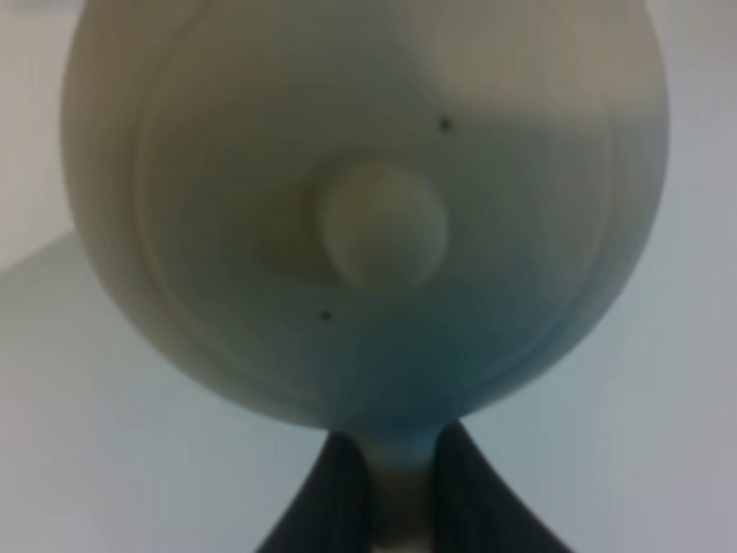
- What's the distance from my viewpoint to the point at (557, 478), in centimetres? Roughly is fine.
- 22 centimetres
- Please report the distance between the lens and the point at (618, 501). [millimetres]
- 222 millimetres
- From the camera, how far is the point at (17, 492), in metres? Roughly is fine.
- 0.20 metres
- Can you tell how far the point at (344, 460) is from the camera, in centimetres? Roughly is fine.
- 10 centimetres
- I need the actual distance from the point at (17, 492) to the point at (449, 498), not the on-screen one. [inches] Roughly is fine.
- 6 inches
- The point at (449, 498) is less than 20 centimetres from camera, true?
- yes
